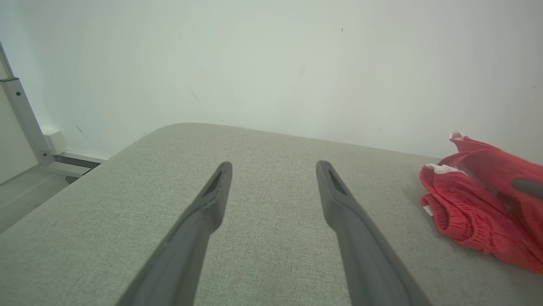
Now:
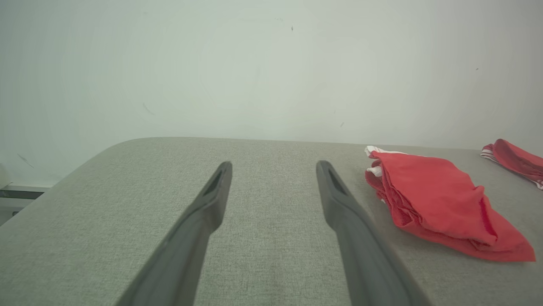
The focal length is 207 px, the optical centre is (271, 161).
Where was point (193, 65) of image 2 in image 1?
[242, 59]
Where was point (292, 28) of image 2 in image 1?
[344, 29]
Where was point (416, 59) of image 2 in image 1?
[471, 70]
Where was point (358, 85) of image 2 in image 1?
[404, 91]
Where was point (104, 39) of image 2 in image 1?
[165, 28]
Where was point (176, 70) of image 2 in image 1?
[226, 62]
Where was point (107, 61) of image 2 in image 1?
[165, 49]
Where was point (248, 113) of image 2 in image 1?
[289, 109]
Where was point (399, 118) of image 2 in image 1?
[444, 130]
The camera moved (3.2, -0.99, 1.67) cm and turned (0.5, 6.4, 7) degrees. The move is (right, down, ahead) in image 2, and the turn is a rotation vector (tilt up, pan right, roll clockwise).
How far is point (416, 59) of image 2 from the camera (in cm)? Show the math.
Match in image 1: (471, 70)
Lens distortion: too large to triangulate
Depth ≈ 55.9 cm
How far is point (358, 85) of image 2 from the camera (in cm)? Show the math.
Match in image 1: (404, 91)
Lens distortion: small
With the camera's turn undone = (404, 91) rotated by (-0.5, -6.4, -7) degrees = (365, 84)
Shift in x = 365 - 358 = 7 px, too small to triangulate
Depth ≈ 58.6 cm
